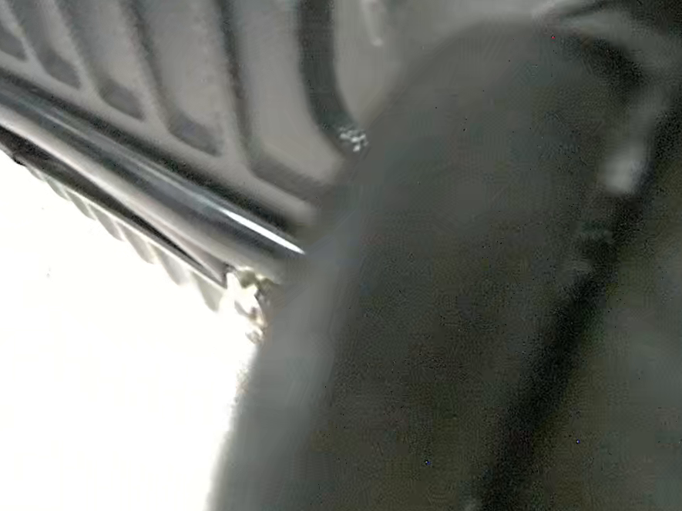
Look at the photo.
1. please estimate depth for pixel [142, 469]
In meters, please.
I'd say 0.201 meters.
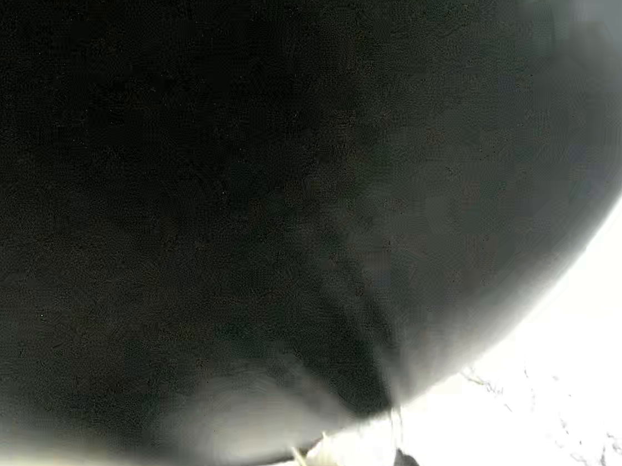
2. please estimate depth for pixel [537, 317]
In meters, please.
I'd say 0.244 meters.
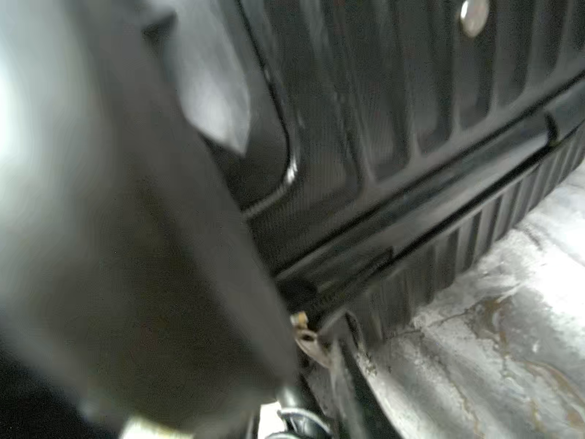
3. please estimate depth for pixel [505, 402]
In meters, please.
I'd say 0.127 meters.
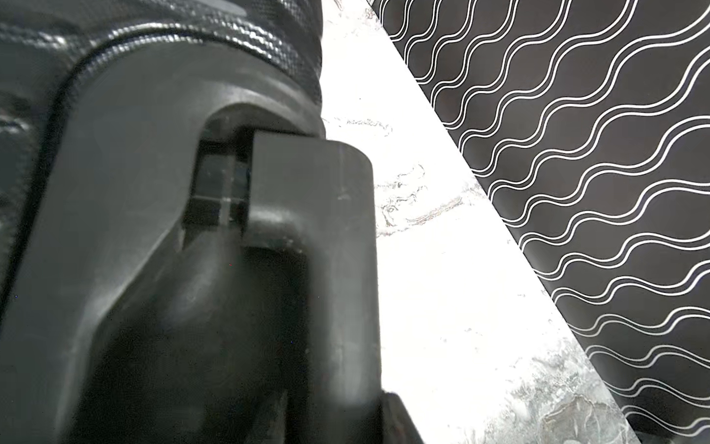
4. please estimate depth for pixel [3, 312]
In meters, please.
I'd say 0.059 meters.
